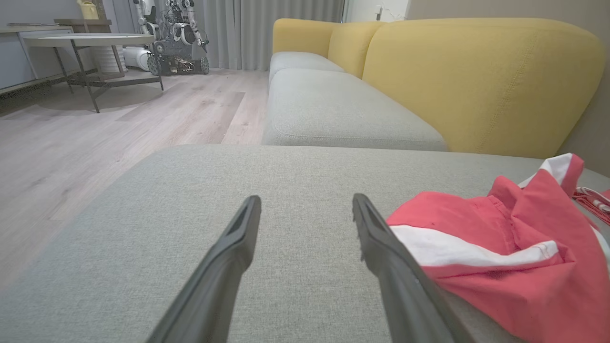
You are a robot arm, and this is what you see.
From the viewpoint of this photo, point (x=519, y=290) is 17.3 centimeters away.
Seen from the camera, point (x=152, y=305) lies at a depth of 19.6 centimeters.
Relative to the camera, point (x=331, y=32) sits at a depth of 246.9 centimeters.
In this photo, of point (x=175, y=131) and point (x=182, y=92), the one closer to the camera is point (x=175, y=131).
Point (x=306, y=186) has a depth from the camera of 34.8 centimeters.
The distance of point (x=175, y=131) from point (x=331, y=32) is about 200.7 centimeters.
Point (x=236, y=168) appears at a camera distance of 38.4 centimeters.
